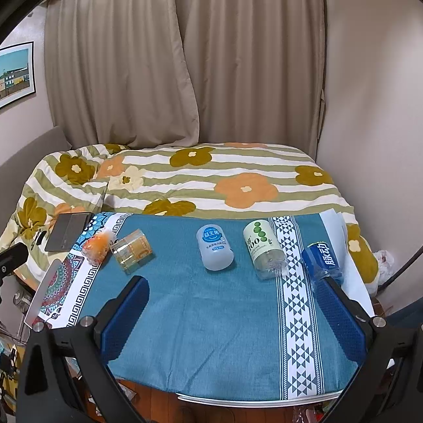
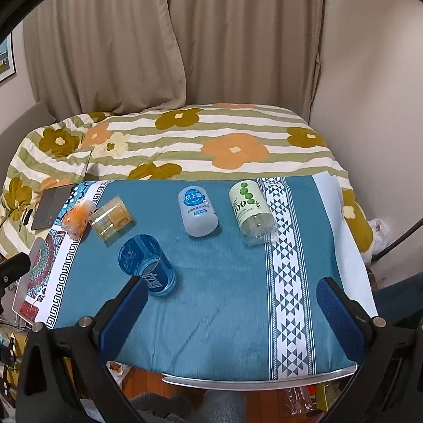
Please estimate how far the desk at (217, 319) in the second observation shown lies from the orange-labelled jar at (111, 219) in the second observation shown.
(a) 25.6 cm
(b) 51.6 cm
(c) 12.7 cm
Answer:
(a)
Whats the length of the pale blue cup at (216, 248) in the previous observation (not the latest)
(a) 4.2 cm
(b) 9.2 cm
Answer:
(b)
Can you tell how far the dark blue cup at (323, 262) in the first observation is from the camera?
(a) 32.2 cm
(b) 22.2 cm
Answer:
(a)
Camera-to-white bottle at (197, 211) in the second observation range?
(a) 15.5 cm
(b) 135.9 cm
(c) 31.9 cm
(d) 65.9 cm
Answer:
(c)
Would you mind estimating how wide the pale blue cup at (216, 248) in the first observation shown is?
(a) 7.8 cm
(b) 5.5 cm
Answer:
(b)
